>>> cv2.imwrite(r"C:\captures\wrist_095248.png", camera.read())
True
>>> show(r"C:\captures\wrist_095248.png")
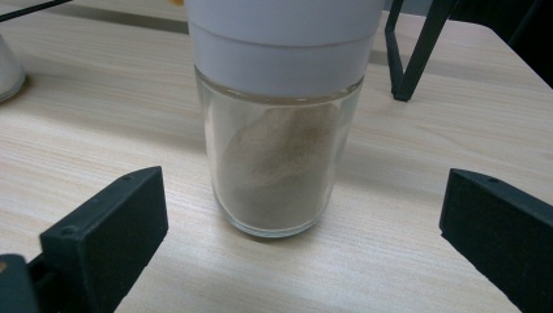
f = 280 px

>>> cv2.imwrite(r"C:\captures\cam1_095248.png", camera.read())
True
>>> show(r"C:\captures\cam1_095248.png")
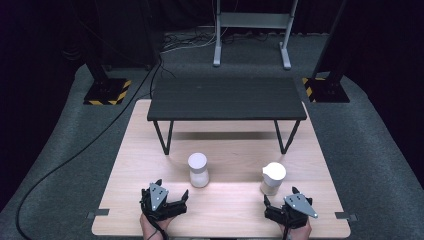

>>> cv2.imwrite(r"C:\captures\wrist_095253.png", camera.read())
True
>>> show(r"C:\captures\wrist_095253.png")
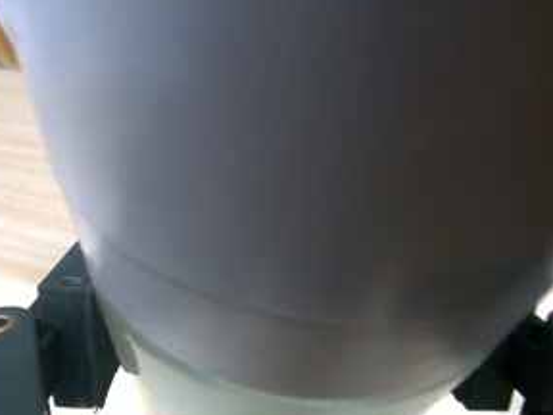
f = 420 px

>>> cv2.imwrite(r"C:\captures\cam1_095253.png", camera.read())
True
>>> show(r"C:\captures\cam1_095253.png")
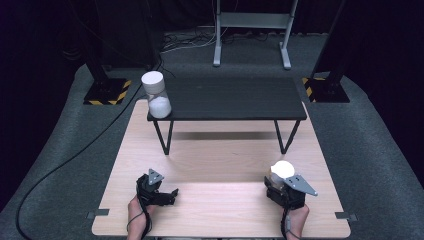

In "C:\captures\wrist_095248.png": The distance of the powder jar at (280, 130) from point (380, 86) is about twenty-eight centimetres.
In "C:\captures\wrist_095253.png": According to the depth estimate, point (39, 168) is twenty-one centimetres from the camera.
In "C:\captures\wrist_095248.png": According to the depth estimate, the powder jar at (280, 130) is fourteen centimetres from the camera.
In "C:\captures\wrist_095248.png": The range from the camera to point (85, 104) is thirty-one centimetres.
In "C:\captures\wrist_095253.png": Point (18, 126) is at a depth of twenty-four centimetres.
